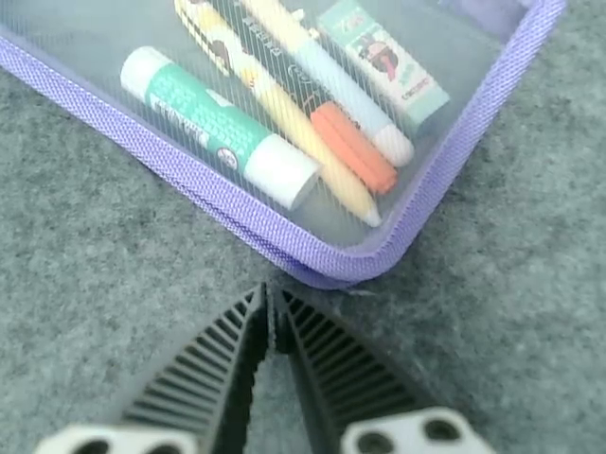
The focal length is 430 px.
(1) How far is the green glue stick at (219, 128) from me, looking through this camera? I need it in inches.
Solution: about 6.3 inches
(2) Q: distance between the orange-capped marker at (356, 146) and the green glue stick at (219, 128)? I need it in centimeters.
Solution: about 5.3 centimeters
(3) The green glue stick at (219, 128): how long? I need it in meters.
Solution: about 0.084 meters
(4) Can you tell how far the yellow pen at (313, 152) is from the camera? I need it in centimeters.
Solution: about 16.9 centimeters
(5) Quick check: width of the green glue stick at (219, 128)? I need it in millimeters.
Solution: about 20 millimeters
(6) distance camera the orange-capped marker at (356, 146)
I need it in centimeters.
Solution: about 16.8 centimeters
